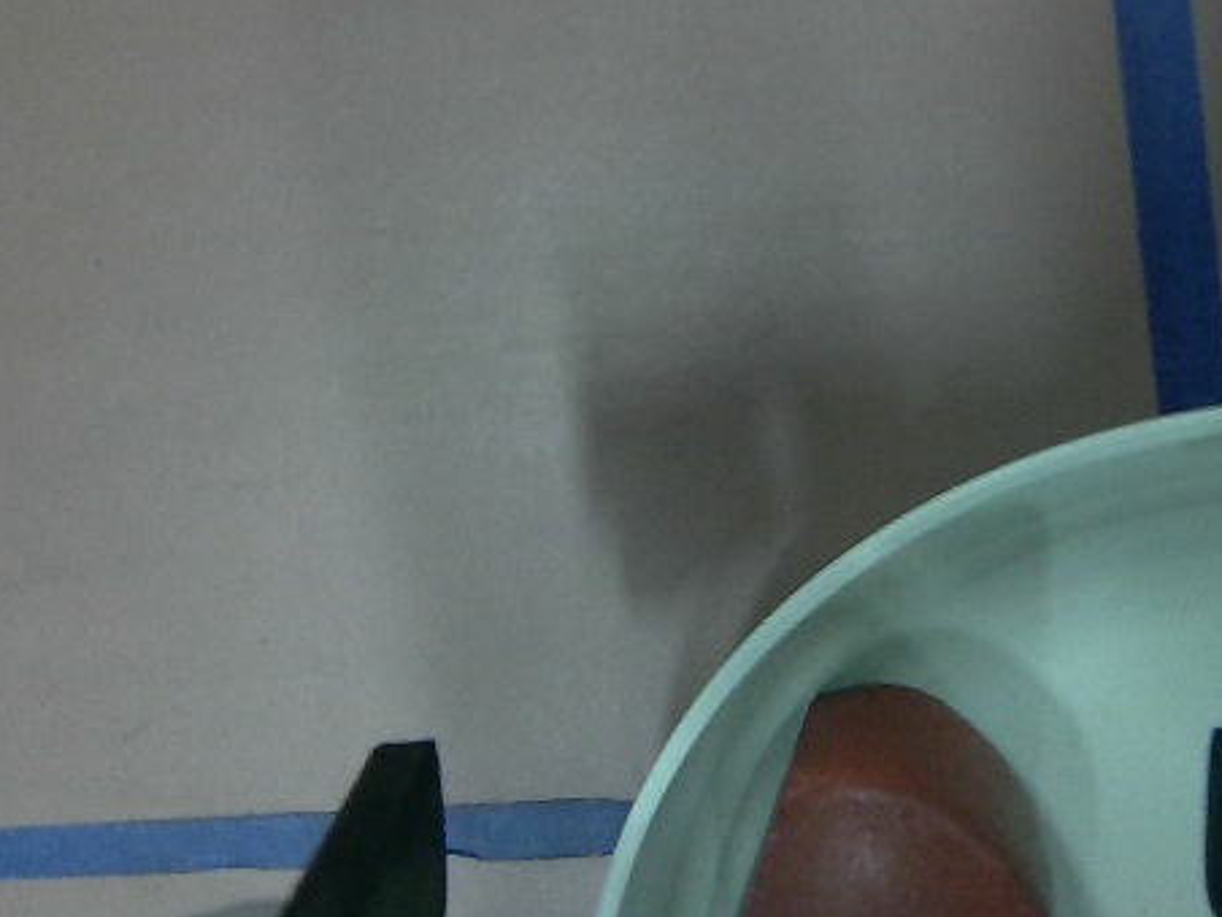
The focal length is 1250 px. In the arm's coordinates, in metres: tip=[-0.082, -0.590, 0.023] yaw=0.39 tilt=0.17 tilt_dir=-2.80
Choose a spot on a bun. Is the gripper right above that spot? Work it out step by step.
Bun: at (888, 842)
Spot straight below the gripper: (815, 771)
Gap right in the picture ≈ 0.010 m
Gap up in the picture ≈ -0.004 m
Picture right, in the arm's axes = (cos(yaw), sin(yaw)) = (cos(0.39), sin(0.39)) = (0.925, 0.380)
Picture up, in the arm's axes = (-sin(yaw), cos(yaw)) = (-0.380, 0.925)
Move = gap right · picture right + gap up · picture up = 0.010 · (0.925, 0.380) + (-0.004) · (-0.380, 0.925) = (0.011, 0.000) m
Goal = tip + move = (-0.082, -0.590) + (0.011, 0.000) = (-0.071, -0.590) m
Distance to move = √(0.011² + 0.000²) = 0.011 m
Lined up (within 0.02 m)? 0.011 < 0.02, so yes
